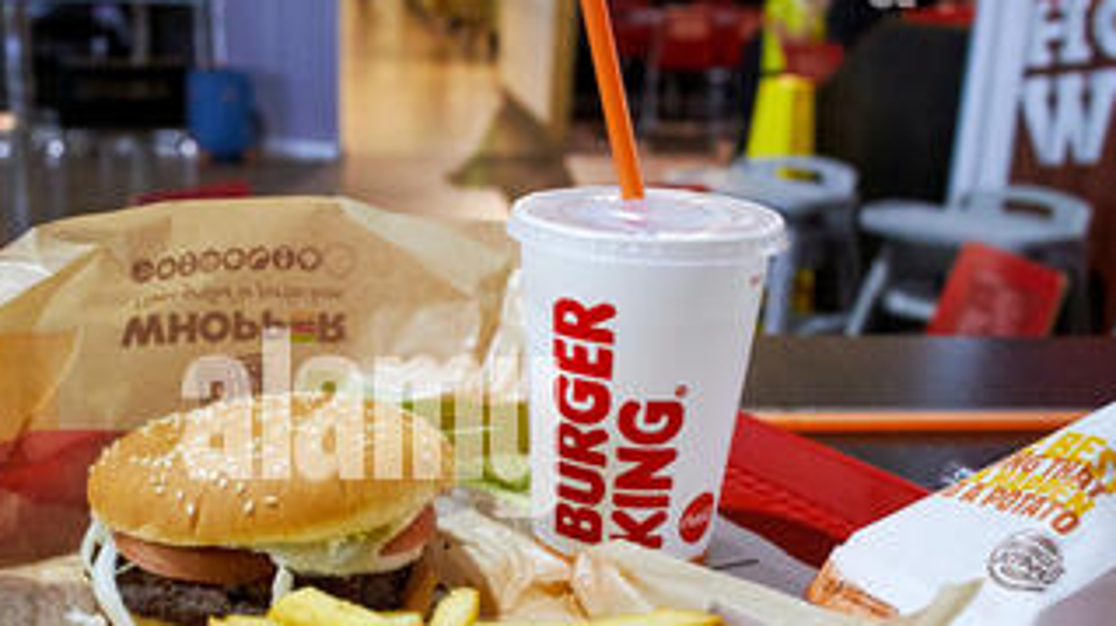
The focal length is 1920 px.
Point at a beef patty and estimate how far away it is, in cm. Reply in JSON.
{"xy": [250, 592], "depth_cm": 63.1}
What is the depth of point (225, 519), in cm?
61.6
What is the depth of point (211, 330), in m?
0.701
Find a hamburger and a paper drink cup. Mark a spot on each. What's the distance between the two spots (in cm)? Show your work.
Hamburger: pixel (260, 512), depth ≈ 61.7 cm
Paper drink cup: pixel (634, 358), depth ≈ 62.0 cm
Offset in the image plane ≈ 13.0 cm
Depth offset = 62.0 - 61.7 = 0.3 cm
Total distance = √(offset in the image plane² + depth offset²) = √(13.0² + 0.3²) = 13.0 cm
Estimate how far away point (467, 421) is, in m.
0.737
